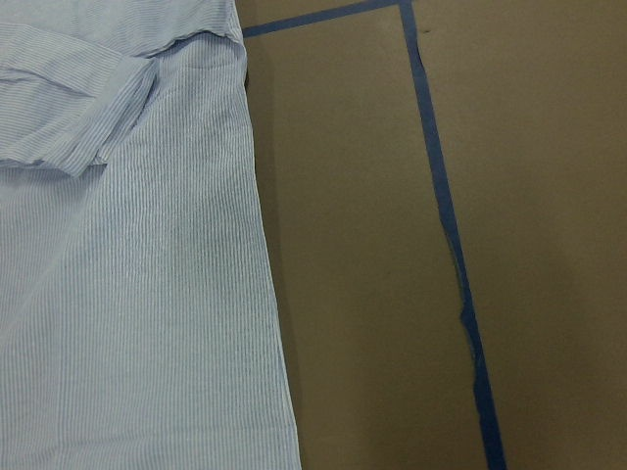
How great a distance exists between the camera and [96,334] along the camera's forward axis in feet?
1.030

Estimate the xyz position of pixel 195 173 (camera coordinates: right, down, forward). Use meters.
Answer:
(-0.090, -0.045, 0.341)

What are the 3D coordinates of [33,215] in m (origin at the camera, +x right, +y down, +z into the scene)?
(-0.220, -0.014, 0.354)

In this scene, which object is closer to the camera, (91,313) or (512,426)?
(512,426)

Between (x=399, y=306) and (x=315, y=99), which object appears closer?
(x=399, y=306)

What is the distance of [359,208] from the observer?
0.312 m

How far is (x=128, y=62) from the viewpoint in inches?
14.93

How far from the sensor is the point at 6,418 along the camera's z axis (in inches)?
11.85

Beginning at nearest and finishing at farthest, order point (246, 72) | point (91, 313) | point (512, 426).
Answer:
point (512, 426)
point (91, 313)
point (246, 72)

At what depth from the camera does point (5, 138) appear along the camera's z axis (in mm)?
377

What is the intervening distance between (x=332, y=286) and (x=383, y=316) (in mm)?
38

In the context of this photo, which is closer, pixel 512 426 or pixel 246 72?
pixel 512 426

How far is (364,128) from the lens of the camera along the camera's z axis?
1.085ft

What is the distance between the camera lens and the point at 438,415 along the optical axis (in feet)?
0.863

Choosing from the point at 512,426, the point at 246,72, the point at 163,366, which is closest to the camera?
the point at 512,426

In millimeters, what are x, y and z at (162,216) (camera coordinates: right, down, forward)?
(-112, -12, 334)

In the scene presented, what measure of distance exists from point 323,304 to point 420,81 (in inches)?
7.01

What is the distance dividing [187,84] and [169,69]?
0.092 ft

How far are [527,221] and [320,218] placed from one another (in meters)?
0.134

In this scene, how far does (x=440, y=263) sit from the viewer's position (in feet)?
0.952

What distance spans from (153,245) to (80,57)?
0.641 ft

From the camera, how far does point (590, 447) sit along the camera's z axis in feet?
0.801

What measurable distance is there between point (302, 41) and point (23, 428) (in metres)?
0.346
